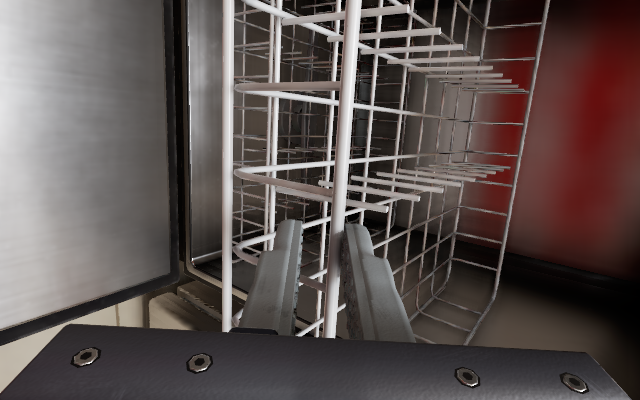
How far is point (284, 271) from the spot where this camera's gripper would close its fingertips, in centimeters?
4.7

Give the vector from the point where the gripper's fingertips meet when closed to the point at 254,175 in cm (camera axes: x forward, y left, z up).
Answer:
(1.8, 3.4, 3.1)

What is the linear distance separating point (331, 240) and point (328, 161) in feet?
0.40

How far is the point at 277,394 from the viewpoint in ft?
0.20

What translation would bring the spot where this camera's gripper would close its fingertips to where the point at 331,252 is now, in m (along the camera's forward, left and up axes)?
(-0.008, -0.004, -0.004)

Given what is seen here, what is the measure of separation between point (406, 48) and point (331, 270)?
18.5 centimetres

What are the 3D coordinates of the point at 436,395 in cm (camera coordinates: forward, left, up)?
(6.3, -2.1, -3.5)

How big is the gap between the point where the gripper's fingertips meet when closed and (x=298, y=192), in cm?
6.3

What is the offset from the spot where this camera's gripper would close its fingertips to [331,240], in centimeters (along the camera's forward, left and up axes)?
(-0.9, -0.4, 0.1)

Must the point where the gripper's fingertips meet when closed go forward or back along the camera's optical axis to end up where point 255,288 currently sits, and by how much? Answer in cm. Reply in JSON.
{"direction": "back", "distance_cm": 5.4}

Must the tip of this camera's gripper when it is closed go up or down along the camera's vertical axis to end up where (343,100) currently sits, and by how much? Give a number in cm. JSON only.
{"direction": "up", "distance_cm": 5.9}

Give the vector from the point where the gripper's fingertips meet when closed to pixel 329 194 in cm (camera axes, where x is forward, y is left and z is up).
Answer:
(-1.0, -0.3, 2.1)

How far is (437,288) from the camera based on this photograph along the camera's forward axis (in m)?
0.61

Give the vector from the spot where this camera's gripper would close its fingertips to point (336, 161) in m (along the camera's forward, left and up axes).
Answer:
(-0.015, -0.006, 0.035)

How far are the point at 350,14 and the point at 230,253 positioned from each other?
5.45 inches

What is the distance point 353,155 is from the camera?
99.8cm

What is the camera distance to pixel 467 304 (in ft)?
1.84

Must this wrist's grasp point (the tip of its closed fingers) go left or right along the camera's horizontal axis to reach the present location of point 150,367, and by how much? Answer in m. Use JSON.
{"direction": "left", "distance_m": 0.032}

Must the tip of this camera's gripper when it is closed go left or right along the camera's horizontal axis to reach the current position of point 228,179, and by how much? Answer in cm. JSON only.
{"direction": "left", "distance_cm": 5.1}

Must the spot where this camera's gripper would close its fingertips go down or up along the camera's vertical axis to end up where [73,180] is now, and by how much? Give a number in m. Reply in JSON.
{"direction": "up", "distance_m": 0.044}
